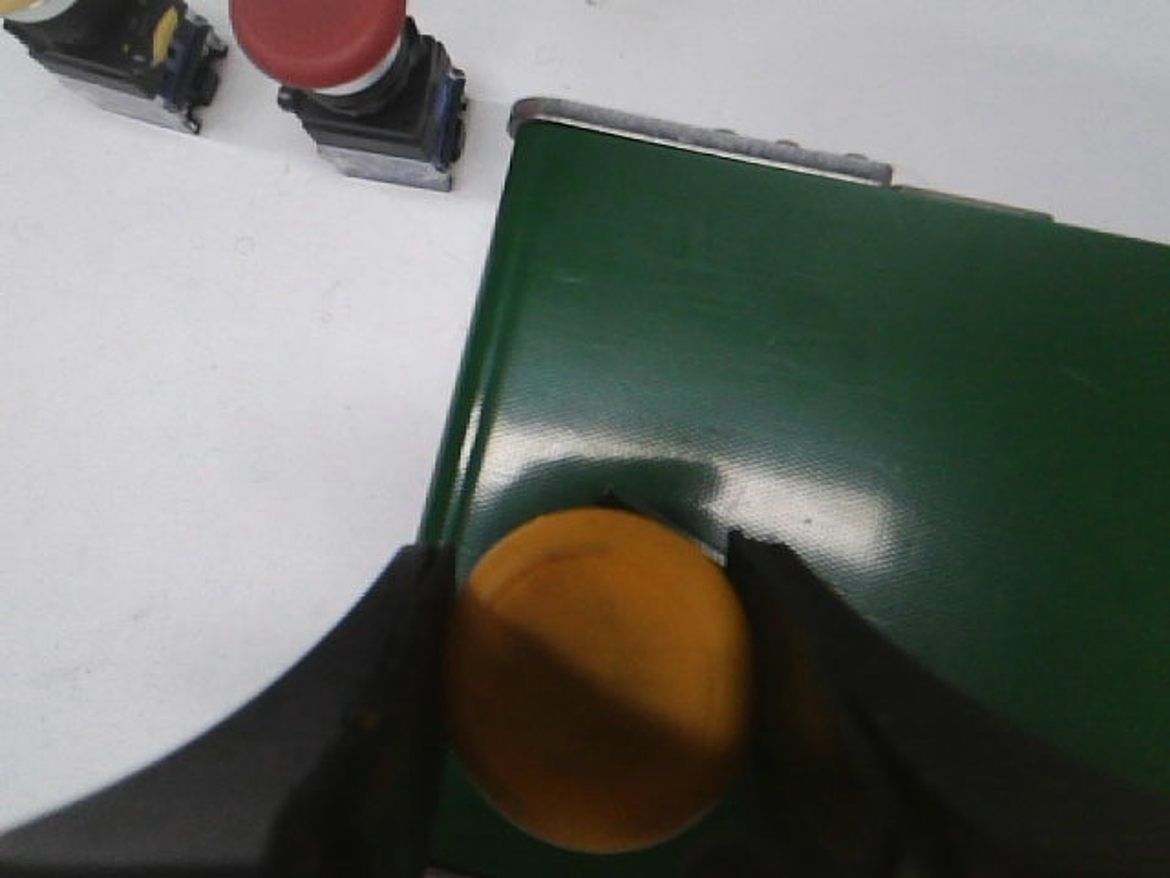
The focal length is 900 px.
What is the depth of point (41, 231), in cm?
27.0
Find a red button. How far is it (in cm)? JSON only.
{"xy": [311, 44], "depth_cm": 19.0}
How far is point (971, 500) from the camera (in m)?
0.176
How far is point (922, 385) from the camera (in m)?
0.179
